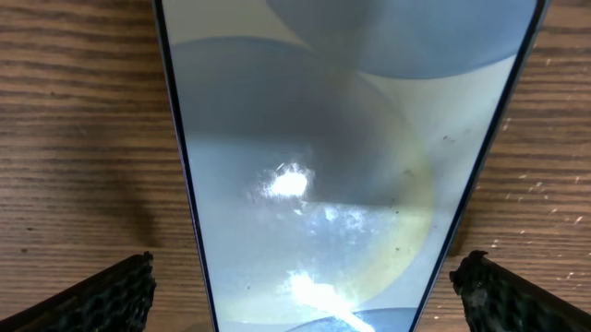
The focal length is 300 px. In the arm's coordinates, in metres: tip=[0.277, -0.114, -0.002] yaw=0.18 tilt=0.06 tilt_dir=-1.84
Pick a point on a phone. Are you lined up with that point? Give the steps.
Phone: pixel (339, 95)
Spot straight below the gripper: (293, 260)
Offset right in the image ~ 0.010 m
Offset up in the image ~ 0.055 m
Image right, in the arm's axes = (cos(yaw), sin(yaw)) = (cos(0.18), sin(0.18)) = (0.984, 0.179)
Image up, in the arm's axes = (-sin(yaw), cos(yaw)) = (-0.179, 0.984)
Move = offset right * image right + offset up * image up = 0.010 * (0.984, 0.179) + 0.055 * (-0.179, 0.984) = (0.000, 0.056) m
Goal = tip + move = (0.277, -0.114) + (0.000, 0.056) = (0.277, -0.058) m
Distance to move = sqrt(0.000**2 + 0.056**2) = 0.056 m
Lined up (within 0.02 m)? 0.056 >= 0.02, so no
